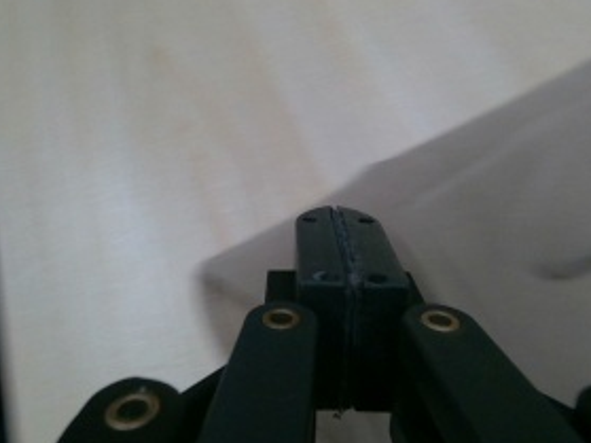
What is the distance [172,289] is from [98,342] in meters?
0.025

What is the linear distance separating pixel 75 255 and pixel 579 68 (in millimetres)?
169

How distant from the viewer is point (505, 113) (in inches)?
5.64

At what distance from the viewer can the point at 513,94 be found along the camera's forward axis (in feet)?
0.478

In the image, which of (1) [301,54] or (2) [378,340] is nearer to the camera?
(2) [378,340]

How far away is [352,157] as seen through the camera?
0.142 meters

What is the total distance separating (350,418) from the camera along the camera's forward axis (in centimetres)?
9.5

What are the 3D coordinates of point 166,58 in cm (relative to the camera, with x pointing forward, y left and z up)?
(16.4, 4.7, 5.9)

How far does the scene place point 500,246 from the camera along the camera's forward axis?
117 millimetres

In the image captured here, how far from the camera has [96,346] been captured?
0.417ft

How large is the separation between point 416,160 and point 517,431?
9.9cm

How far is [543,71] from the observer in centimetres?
14.8

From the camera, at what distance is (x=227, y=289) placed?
130 millimetres

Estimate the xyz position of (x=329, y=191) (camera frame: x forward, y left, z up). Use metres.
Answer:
(0.138, -0.010, 0.009)

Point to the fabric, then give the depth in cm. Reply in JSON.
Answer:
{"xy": [581, 221], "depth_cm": 12.9}

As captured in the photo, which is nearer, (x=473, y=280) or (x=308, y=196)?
(x=473, y=280)

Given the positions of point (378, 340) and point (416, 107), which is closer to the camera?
point (378, 340)

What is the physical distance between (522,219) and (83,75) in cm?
15.5
